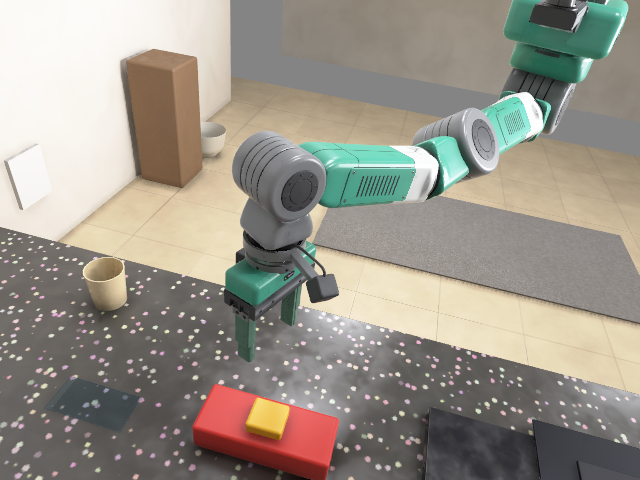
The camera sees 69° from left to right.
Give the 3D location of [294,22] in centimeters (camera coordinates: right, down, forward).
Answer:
(-28.0, -238.7, 508.5)

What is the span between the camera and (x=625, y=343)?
218.0 cm

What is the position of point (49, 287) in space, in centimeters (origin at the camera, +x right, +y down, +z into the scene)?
(-49.7, 8.7, 85.2)

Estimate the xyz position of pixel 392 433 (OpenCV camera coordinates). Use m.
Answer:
(0.108, 0.289, 0.693)

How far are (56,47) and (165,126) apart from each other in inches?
26.58

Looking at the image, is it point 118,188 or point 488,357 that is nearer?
point 488,357

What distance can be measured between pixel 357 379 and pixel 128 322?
407 mm

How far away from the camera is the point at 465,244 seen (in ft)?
8.707

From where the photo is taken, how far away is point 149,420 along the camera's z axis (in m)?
0.667

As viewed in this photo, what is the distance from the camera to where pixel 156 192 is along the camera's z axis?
2.767 m

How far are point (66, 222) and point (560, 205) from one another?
305.8 cm

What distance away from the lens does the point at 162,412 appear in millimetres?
679

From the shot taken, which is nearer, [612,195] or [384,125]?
[612,195]

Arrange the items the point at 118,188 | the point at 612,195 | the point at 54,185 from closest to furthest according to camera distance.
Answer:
1. the point at 54,185
2. the point at 118,188
3. the point at 612,195

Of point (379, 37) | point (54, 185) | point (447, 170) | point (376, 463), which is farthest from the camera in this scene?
point (379, 37)

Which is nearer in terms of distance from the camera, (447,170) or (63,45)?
(447,170)

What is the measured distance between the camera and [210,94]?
3.621 m

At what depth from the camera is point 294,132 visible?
3662 millimetres

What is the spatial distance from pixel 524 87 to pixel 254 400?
749mm

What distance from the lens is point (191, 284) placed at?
0.898m

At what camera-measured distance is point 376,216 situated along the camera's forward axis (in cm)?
278.6

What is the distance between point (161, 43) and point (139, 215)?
42.47 inches

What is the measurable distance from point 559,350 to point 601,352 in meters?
0.203
